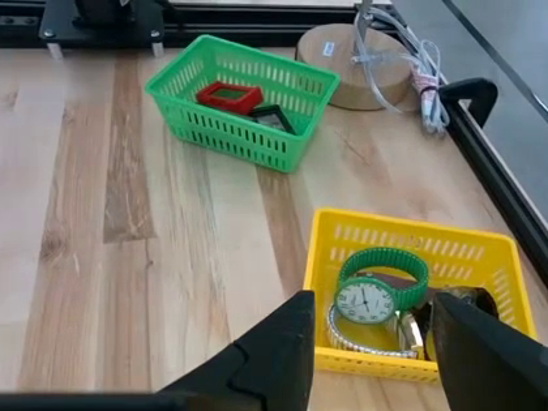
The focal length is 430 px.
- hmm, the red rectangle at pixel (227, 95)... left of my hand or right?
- left
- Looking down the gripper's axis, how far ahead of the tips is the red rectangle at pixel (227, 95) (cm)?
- 35.2 centimetres
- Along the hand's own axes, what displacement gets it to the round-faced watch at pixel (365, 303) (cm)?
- right: 1.0 centimetres, down: 8.8 centimetres, forward: 16.1 centimetres
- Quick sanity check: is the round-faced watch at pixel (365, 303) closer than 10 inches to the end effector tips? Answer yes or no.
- yes
